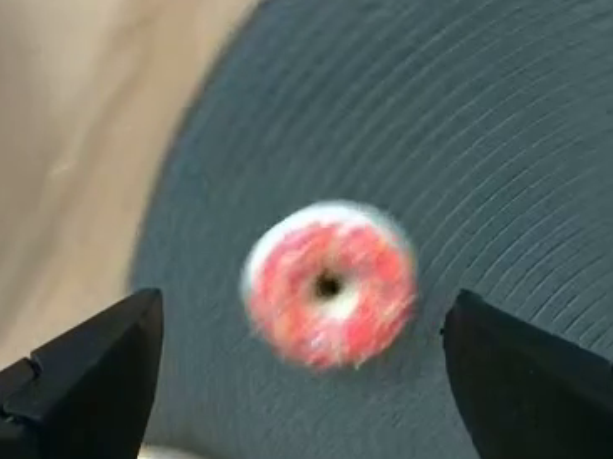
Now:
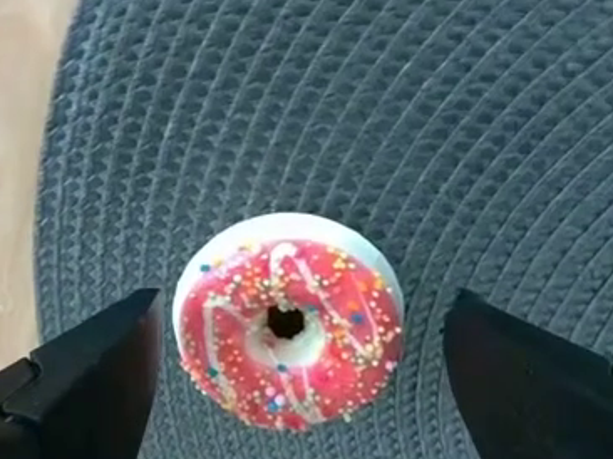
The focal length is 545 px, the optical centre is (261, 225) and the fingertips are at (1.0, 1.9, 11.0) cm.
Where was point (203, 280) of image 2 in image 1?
[280, 242]
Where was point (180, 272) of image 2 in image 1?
[260, 236]
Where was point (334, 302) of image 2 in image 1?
[369, 273]
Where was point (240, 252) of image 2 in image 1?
[310, 226]
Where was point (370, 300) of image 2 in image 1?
[396, 275]
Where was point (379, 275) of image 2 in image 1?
[405, 258]
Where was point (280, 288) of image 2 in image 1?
[332, 258]
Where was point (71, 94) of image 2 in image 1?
[203, 104]
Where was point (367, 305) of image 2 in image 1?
[393, 279]
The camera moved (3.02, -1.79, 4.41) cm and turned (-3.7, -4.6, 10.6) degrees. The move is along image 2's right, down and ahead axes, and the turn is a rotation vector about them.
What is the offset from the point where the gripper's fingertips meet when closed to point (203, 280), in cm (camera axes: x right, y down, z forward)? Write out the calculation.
In image 1: (280, 242)
Lens distortion: small
Without the rotation = (280, 242) rotated by (3.7, 4.6, -10.6) degrees = (323, 199)
Shift in x = 323 − 203 = 120 px
Pixels from centre = 323 − 261 = 62 px
Depth = (focal length × move right − pixels from centre × move ahead) / shift = (545 × 3.02 − 62 × 4.41) / 120 = (1645.9 − 273.42) / 120 = 1372.48 / 120 = 11.4 cm
Right of the camera = (x − centre x) × depth / focal length = (203 − 261) × 11.4 / 545 = -1.2 cm
Down from the camera = (y − centre y) × depth / focal length = (280 − 225) × 11.4 / 545 = 1.2 cm
Offset = (right, down, depth) − fingertips = (-1.2, 1.2, 11.4) − (1.0, 1.9, 11.0) = (-2.2, -0.7, 0.4) cm
Between the fingers? maybe
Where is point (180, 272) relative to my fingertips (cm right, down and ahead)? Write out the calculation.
In image 1: (260, 236)
Lens distortion: small
Without the rotation = (260, 236) rotated by (3.7, 4.6, -10.6) degrees = (302, 197)
Shift in x = 302 − 180 = 122 px
Pixels from centre = 302 − 261 = 41 px
Depth = (focal length × move right − pixels from centre × move ahead) / shift = (545 × 3.02 − 41 × 4.41) / 122 = (1645.9 − 180.81) / 122 = 1465.09 / 122 = 12.0 cm
Right of the camera = (x − centre x) × depth / focal length = (180 − 261) × 12.0 / 545 = -1.8 cm
Down from the camera = (y − centre y) × depth / focal length = (272 − 225) × 12.0 / 545 = 1.0 cm
Offset = (right, down, depth) − fingertips = (-1.8, 1.0, 12.0) − (1.0, 1.9, 11.0) = (-2.8, -0.9, 1.0) cm
Between the fingers? maybe
